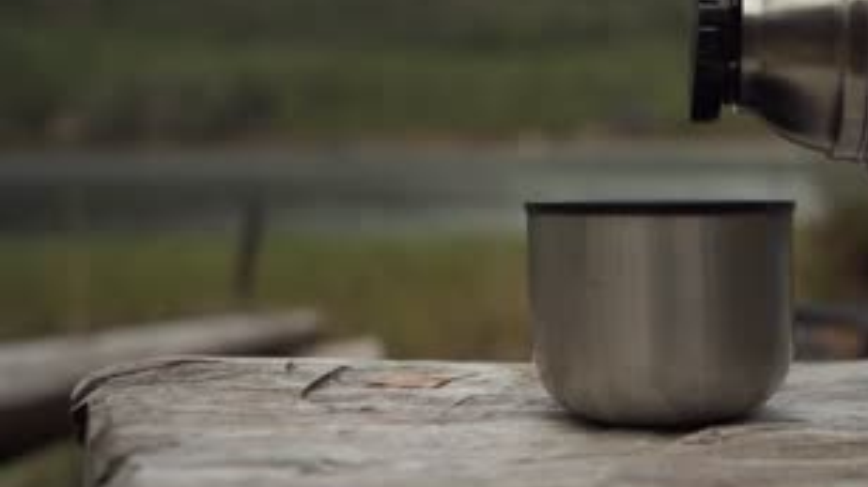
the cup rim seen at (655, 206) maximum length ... 0.082 metres
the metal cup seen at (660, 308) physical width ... 0.078 metres
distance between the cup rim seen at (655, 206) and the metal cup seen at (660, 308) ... 0.031 metres
